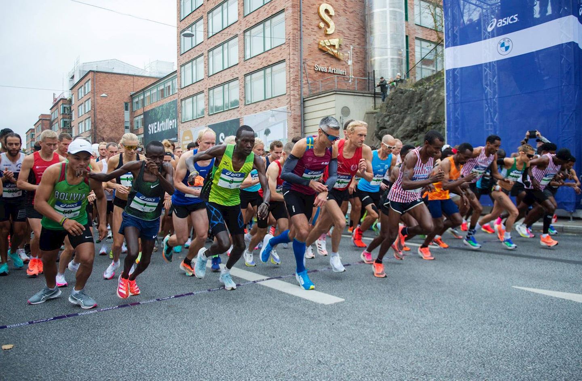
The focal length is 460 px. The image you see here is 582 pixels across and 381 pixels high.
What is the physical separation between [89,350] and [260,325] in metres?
1.45

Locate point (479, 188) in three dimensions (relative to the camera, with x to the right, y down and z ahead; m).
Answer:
(4.19, -0.04, 10.17)

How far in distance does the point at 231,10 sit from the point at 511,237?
26.2 m

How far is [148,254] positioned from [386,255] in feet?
14.3

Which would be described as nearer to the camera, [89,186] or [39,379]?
[39,379]

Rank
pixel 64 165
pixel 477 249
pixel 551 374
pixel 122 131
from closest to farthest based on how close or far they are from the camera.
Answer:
pixel 551 374, pixel 64 165, pixel 477 249, pixel 122 131

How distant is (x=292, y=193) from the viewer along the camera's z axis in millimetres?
5867

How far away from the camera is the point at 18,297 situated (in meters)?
5.48

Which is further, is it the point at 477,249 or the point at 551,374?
the point at 477,249

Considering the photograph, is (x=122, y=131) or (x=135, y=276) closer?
(x=135, y=276)

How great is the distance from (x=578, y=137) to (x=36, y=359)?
12889 mm

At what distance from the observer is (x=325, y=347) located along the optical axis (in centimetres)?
364

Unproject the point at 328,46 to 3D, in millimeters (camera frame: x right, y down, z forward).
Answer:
(2202, -8407, 26750)

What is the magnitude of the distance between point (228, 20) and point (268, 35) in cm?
535

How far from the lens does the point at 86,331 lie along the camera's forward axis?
4203mm

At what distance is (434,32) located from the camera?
30.9 meters

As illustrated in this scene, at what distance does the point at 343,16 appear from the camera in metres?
27.2

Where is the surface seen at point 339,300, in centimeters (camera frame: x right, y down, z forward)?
(53, 121, 504)

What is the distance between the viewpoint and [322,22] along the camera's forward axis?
26.6m

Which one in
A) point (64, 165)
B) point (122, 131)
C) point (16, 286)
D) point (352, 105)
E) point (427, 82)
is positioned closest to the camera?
point (64, 165)

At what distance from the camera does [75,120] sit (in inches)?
2840

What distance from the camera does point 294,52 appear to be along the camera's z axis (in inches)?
1004

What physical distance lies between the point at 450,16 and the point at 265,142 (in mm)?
14778
